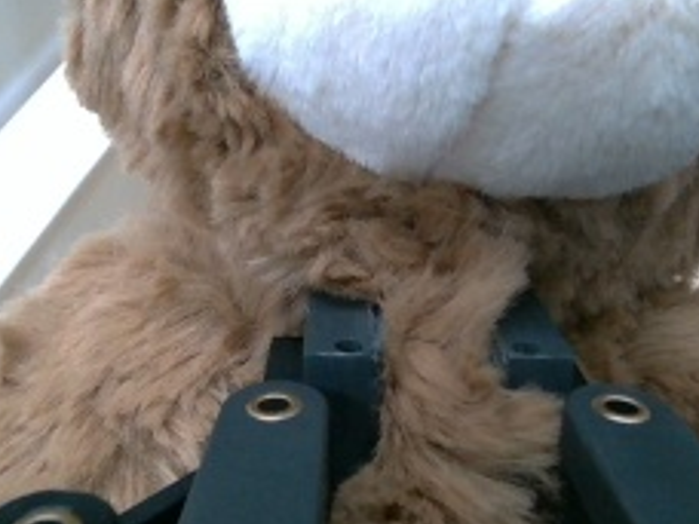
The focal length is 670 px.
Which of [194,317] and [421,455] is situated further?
[194,317]

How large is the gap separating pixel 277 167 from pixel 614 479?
5.7cm

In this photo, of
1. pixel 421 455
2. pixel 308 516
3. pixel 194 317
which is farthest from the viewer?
pixel 194 317

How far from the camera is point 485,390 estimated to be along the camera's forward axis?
0.082 m

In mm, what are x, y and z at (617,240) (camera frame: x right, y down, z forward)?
(40, -3, 98)

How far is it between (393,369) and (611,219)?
0.040 meters

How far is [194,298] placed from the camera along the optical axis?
106mm

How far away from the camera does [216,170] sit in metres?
0.094

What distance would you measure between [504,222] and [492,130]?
0.016 meters

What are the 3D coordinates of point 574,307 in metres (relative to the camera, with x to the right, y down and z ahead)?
(0.036, 0.007, 0.105)

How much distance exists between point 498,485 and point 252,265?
45mm

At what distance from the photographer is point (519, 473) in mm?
76

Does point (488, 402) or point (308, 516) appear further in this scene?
point (488, 402)

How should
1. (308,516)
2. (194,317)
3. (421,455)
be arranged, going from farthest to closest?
(194,317), (421,455), (308,516)

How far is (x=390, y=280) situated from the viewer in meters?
0.092

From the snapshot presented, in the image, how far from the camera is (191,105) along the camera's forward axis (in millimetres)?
90

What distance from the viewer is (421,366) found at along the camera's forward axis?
0.278 ft

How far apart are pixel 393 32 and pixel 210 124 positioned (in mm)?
28

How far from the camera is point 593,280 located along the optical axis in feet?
0.335

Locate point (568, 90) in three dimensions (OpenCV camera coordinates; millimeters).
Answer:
(26, -20, 80)

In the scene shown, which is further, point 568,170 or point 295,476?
point 568,170

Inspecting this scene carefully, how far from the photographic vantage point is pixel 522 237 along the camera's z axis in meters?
0.096
